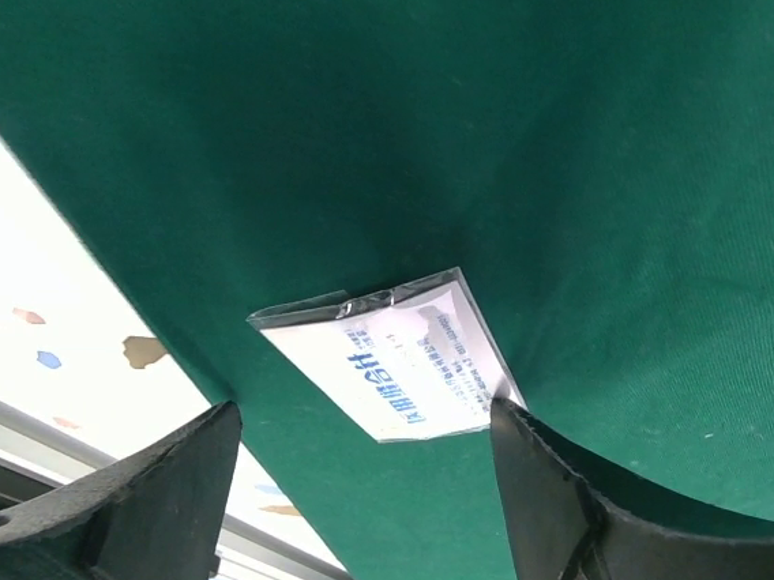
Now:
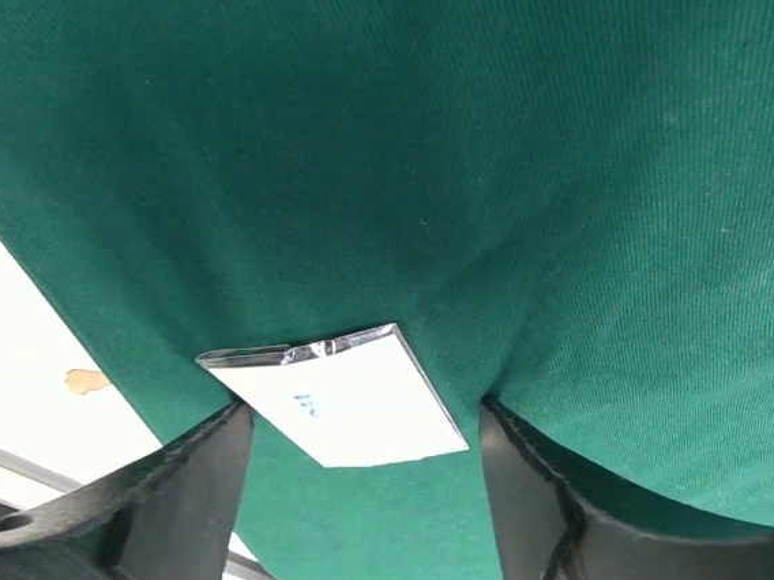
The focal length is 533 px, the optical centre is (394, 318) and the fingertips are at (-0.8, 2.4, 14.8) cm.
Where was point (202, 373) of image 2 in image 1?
[253, 330]
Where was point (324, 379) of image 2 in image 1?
[381, 335]
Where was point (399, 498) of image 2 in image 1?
[484, 482]
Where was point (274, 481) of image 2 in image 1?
[346, 465]
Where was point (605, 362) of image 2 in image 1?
[710, 271]
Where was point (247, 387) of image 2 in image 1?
[297, 349]
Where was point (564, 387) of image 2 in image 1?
[662, 313]
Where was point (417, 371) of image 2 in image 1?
[478, 322]
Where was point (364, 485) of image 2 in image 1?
[443, 466]
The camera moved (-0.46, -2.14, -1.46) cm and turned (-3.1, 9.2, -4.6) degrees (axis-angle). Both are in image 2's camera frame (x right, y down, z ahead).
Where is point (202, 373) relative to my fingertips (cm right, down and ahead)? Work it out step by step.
Match in image 1: (253, 330)
Lens distortion: small
Corrected for the turn = (253, 330) rotated by (3.1, -9.2, 4.6) degrees = (157, 285)
Shift in y = 285 - 373 = -88 px
Pixels from centre = 285 - 318 = -33 px
Depth = (focal length * move down - pixels from centre * move ahead) / shift = (533 * (-2.14) - (-33) * (-1.46)) / (-88) = (-1140.62 - 48.18) / (-88) = -1188.8 / (-88) = 13.5 cm
Right of the camera = (x - centre x) * depth / focal length = (202 - 394) * 13.5 / 533 = -4.9 cm
Down from the camera = (y - centre y) * depth / focal length = (373 - 318) * 13.5 / 533 = 1.4 cm
Offset = (right, down, depth) - fingertips = (-4.9, 1.4, 13.5) - (-0.8, 2.4, 14.8) = (-4.1, -1.0, -1.3) cm
Between the fingers? maybe
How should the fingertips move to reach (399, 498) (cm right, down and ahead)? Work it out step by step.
Match in image 1: (484, 482)
Lens distortion: small
Corrected for the turn = (484, 482) rotated by (3.1, -9.2, 4.6) degrees = (385, 452)
Shift in y = 452 - 498 = -46 px
Pixels from centre = 452 - 318 = 134 px
Depth = (focal length * move down - pixels from centre * move ahead) / shift = (533 * (-2.14) - 134 * (-1.46)) / (-46) = (-1140.62 - (-195.64)) / (-46) = -944.98 / (-46) = 20.5 cm
Right of the camera = (x - centre x) * depth / focal length = (399 - 394) * 20.5 / 533 = 0.2 cm
Down from the camera = (y - centre y) * depth / focal length = (498 - 318) * 20.5 / 533 = 6.9 cm
Offset = (right, down, depth) - fingertips = (0.2, 6.9, 20.5) - (-0.8, 2.4, 14.8) = (1.0, 4.5, 5.7) cm
Between the fingers? no
